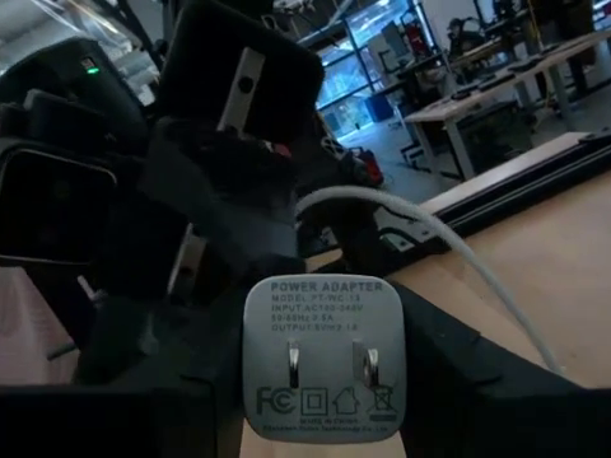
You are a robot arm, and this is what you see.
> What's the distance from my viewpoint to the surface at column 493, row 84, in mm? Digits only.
2552
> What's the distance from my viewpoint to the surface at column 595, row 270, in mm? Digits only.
358
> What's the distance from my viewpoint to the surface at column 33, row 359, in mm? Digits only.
1916
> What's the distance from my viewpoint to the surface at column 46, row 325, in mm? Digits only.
1908
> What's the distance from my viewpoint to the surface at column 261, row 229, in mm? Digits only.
122
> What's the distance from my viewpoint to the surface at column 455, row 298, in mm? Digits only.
408
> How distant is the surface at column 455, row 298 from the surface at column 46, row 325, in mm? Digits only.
2100
